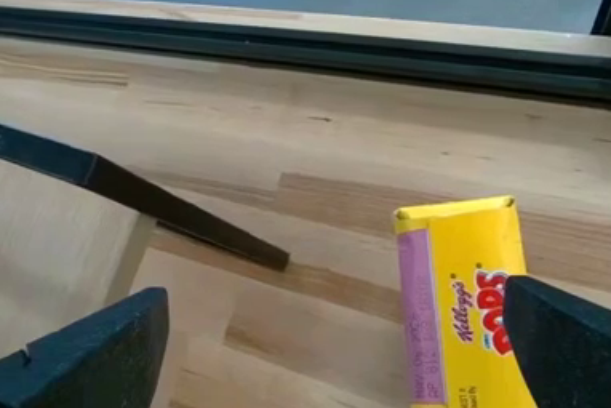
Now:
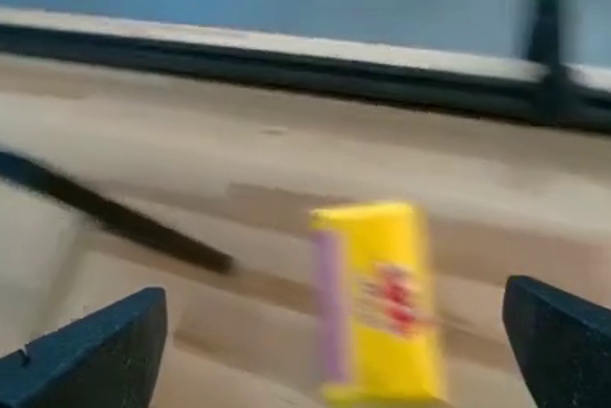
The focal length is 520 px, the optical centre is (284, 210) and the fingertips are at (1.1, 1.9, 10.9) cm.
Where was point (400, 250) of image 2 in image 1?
[495, 250]
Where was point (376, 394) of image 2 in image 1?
out of view
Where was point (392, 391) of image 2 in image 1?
out of view
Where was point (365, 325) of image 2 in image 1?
[456, 334]
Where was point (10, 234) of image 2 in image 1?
[62, 233]
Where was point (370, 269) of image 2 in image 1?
[462, 271]
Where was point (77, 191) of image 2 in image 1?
[126, 183]
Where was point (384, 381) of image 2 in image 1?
[478, 400]
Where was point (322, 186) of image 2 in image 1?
[384, 176]
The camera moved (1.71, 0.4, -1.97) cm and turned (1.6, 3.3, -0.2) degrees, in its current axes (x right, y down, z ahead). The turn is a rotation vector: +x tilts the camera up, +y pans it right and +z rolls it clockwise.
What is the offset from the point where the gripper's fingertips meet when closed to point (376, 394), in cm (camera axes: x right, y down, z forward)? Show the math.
Same point in image 1: out of view, so can't triangulate
Depth ≈ 17.6 cm
Right of the camera = (x - centre x) × depth / focal length = (376 - 284) × 17.6 / 520 = 3.1 cm
Down from the camera = (y - centre y) × depth / focal length = (394 - 210) × 17.6 / 520 = 6.2 cm
Offset = (right, down, depth) - fingertips = (3.1, 6.2, 17.6) - (1.1, 1.9, 10.9) = (2.0, 4.3, 6.7) cm
Between the fingers? no
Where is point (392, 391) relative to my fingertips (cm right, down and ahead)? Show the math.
Same point in image 1: out of view, so can't triangulate
Depth ≈ 17.5 cm
Right of the camera = (x - centre x) × depth / focal length = (392 - 284) × 17.5 / 520 = 3.6 cm
Down from the camera = (y - centre y) × depth / focal length = (391 - 210) × 17.5 / 520 = 6.1 cm
Offset = (right, down, depth) - fingertips = (3.6, 6.1, 17.5) - (1.1, 1.9, 10.9) = (2.5, 4.2, 6.6) cm
Between the fingers? no
